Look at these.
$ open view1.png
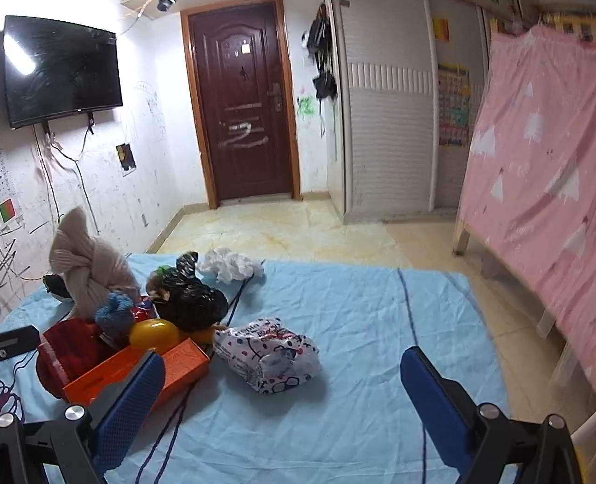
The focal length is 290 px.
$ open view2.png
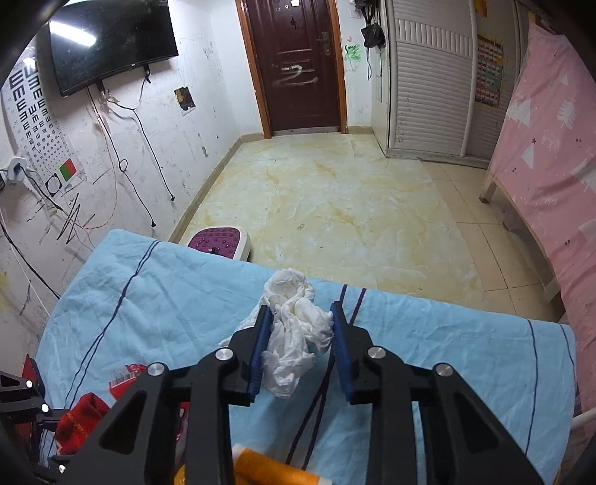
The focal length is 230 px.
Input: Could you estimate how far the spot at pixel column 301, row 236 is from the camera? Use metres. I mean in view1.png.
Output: 2.06 meters
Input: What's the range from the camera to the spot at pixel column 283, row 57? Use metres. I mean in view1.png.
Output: 2.11 meters
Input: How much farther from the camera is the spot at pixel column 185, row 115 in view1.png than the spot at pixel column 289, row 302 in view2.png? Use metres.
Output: 2.16 meters
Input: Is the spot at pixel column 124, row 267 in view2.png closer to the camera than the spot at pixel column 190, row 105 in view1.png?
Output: yes
